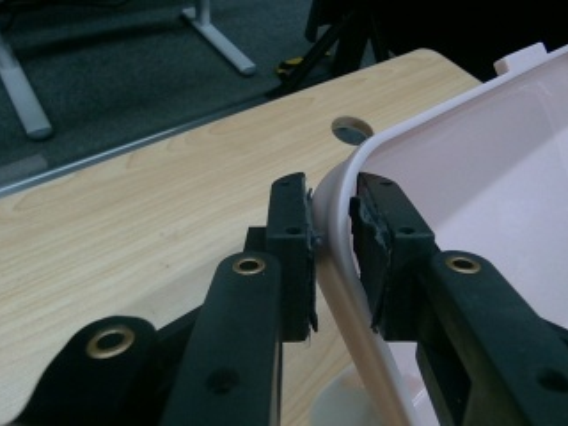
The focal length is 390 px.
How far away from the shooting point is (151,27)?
5.316 ft

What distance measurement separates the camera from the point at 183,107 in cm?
136.0

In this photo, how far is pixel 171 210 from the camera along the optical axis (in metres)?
0.34

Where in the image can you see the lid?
(529, 178)

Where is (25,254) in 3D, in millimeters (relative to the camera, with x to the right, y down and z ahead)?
(-192, 31, 296)

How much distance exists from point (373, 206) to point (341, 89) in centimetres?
41.5

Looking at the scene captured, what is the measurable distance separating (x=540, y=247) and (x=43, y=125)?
1.33 meters

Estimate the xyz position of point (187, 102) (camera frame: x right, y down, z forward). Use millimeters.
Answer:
(-340, -392, 1379)

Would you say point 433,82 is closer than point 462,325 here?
No

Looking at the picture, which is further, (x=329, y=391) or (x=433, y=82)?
(x=433, y=82)

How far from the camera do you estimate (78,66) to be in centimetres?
141.2

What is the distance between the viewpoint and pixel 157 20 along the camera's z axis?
1662mm

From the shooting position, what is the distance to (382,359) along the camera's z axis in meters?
0.10

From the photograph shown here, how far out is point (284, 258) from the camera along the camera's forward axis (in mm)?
84

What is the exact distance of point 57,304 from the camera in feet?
0.91

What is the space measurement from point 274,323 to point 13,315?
280 mm

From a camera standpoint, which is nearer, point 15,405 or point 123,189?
point 15,405

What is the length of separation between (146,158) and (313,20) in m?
1.18
